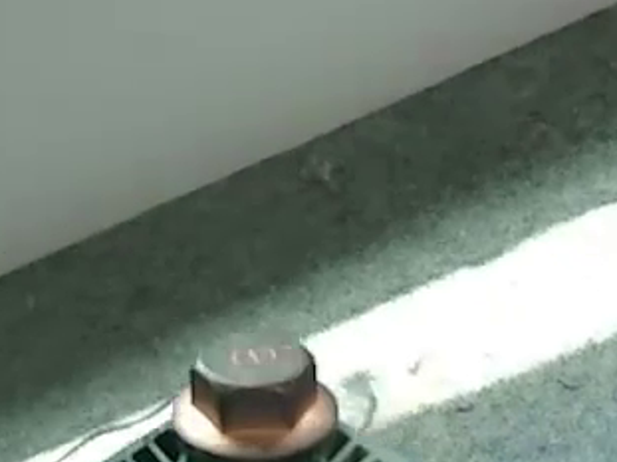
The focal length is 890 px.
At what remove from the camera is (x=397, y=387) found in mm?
380

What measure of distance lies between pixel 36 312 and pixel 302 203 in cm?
15.2

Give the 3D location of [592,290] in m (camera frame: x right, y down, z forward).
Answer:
(0.122, 0.026, 0.394)

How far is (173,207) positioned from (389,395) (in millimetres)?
184

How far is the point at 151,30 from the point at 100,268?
128 millimetres

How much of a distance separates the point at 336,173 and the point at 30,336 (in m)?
0.18

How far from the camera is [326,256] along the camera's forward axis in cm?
44.5

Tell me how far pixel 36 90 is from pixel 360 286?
0.612 ft

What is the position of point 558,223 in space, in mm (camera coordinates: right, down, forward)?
(116, -3, 427)

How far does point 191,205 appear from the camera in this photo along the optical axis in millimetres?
498

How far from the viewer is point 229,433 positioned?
0.12 meters

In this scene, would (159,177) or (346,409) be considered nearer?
(346,409)

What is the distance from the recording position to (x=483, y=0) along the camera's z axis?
50.7 cm

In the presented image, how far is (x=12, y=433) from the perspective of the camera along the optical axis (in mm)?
410

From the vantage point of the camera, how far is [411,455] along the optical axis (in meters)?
0.36

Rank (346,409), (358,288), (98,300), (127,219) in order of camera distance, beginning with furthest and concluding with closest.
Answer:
(127,219) > (98,300) > (358,288) > (346,409)

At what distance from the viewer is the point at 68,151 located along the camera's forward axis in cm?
46.6

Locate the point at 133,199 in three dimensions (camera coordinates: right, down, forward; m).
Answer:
(-0.098, -0.018, 0.497)

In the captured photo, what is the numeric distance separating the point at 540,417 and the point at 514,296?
0.211 ft

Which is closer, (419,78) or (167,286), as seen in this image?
(167,286)

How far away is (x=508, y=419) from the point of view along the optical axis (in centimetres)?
35.8

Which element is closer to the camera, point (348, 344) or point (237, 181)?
point (348, 344)

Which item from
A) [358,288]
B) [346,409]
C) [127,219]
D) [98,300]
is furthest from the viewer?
[127,219]
